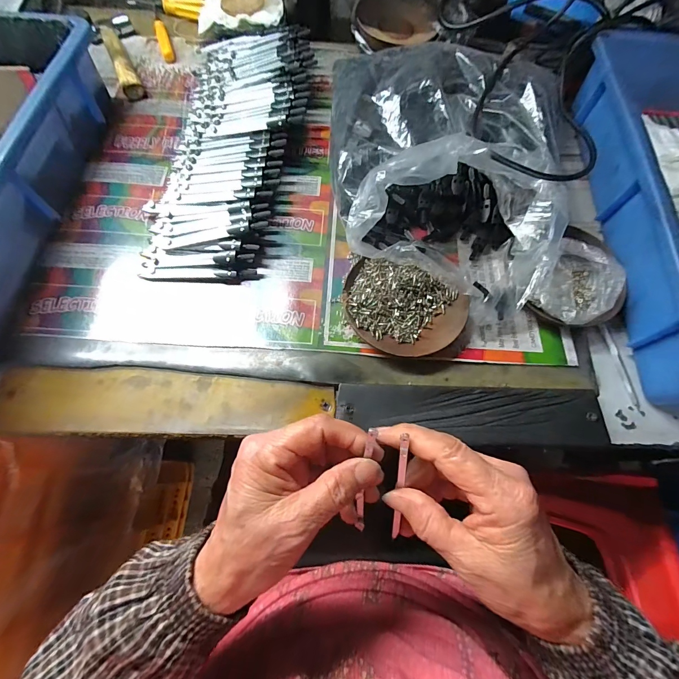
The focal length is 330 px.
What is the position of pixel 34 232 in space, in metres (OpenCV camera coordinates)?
(-0.296, -0.104, 0.320)

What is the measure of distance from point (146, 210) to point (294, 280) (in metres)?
0.175

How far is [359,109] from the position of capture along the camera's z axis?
1.189 ft

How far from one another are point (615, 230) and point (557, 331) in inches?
5.27

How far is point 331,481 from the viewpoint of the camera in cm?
18.8

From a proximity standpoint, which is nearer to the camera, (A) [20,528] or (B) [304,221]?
(B) [304,221]

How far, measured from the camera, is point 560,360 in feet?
1.018

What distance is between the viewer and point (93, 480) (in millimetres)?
536

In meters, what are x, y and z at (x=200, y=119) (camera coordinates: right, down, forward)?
(-0.166, -0.262, 0.394)

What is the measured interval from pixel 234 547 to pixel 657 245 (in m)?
0.403

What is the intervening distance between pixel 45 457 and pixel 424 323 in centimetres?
51.9

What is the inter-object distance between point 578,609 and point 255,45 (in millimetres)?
618

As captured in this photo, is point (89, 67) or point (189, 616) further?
point (89, 67)

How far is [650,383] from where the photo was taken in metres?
0.303

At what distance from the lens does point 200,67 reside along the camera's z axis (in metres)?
0.443

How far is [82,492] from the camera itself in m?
0.524

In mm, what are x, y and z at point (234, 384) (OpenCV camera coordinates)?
(-93, 40, 293)

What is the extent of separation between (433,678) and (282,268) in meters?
0.342

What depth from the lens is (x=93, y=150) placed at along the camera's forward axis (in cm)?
38.8

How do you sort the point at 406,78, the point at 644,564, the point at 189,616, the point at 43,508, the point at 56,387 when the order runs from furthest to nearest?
1. the point at 43,508
2. the point at 644,564
3. the point at 406,78
4. the point at 56,387
5. the point at 189,616

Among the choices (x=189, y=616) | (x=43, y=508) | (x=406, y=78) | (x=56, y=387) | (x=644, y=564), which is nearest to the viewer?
(x=189, y=616)

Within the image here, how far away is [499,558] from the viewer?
171mm

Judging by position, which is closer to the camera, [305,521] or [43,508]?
[305,521]
